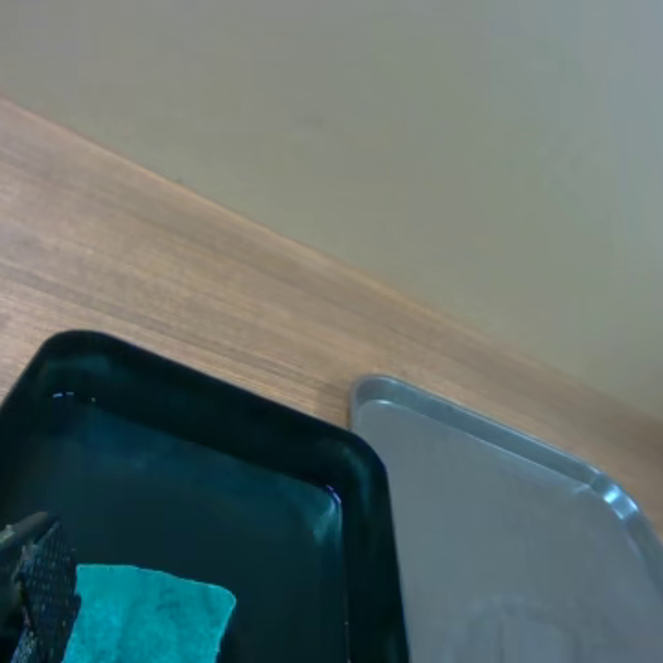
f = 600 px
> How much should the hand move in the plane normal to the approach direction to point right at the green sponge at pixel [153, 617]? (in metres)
0.078 metres to the left, 0.112 metres down
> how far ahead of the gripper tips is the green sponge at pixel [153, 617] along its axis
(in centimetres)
7.4 centimetres
